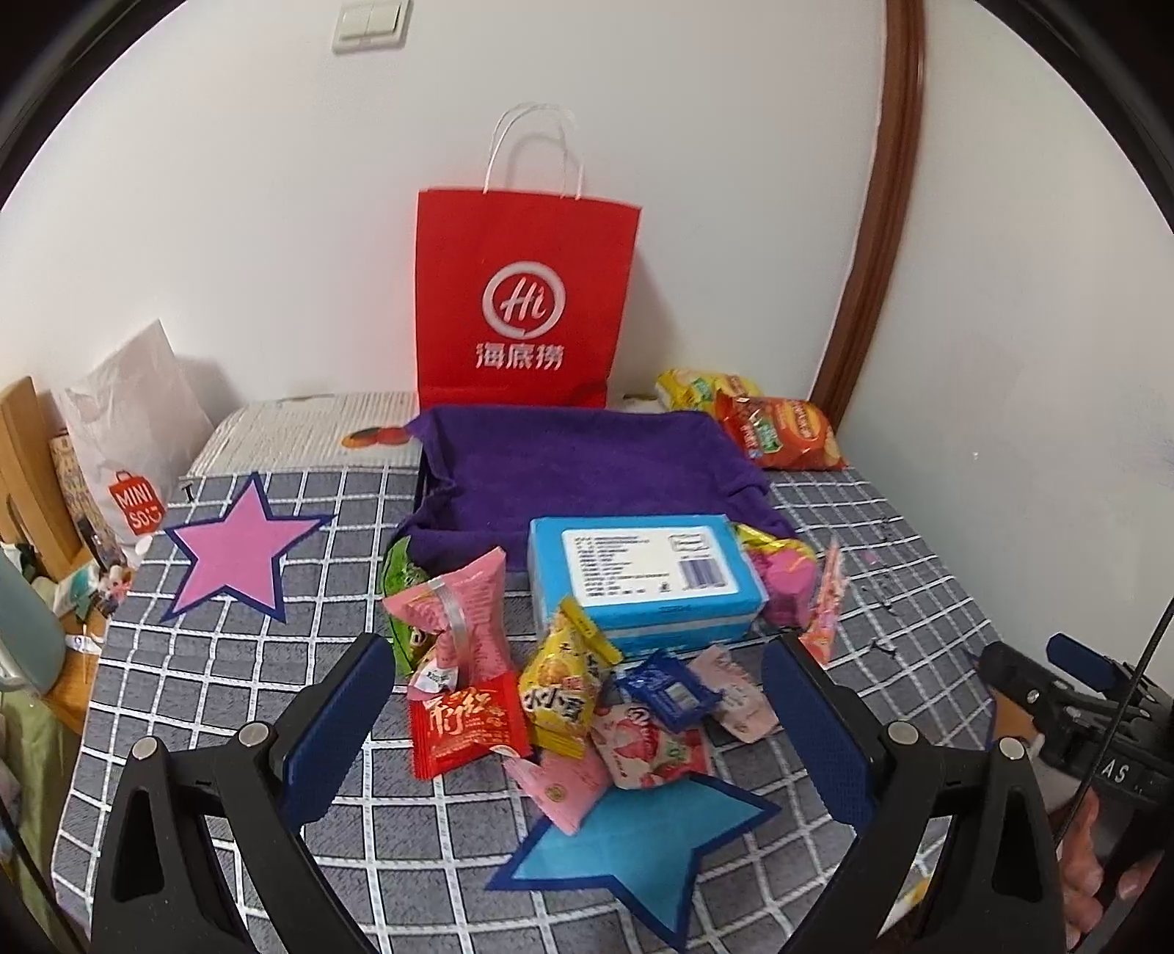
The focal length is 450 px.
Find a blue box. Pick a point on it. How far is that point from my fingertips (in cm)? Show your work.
Where the fingertips would meet: pixel (577, 627), depth: about 13.1 cm
Blue box: pixel (654, 581), depth: about 29.1 cm
Ahead = object depth - fingertip depth = 29.1 - 13.1 = 16.0 cm
Right of the fingertips: about 5.0 cm
Down from the fingertips: about 1.3 cm
Total distance = sqrt(ahead^2 + right^2 + down^2) = sqrt(16.0^2 + 5.0^2 + 1.3^2) = 16.8 cm
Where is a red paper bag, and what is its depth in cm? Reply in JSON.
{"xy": [519, 276], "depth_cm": 41.3}
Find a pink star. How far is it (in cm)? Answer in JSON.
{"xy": [234, 551], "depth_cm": 31.3}
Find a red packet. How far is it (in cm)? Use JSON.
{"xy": [458, 726], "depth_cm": 22.6}
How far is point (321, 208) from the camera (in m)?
0.39
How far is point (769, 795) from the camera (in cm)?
22.6
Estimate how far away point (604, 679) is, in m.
0.27
